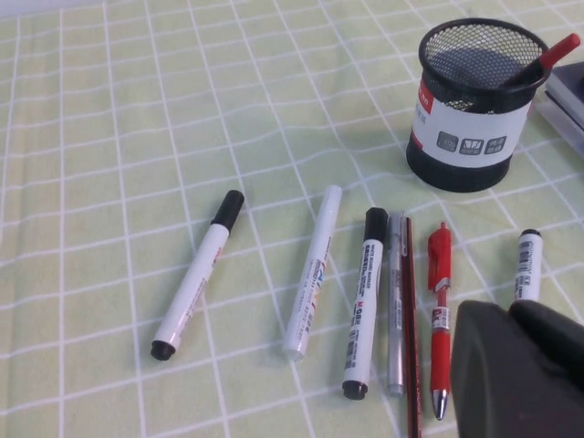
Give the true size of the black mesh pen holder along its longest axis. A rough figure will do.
5 inches.
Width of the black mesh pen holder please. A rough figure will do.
3 inches.
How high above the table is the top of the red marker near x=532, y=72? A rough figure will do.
5 inches.
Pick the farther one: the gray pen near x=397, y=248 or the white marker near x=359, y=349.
The gray pen.
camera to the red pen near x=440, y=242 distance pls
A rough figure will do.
15 inches.
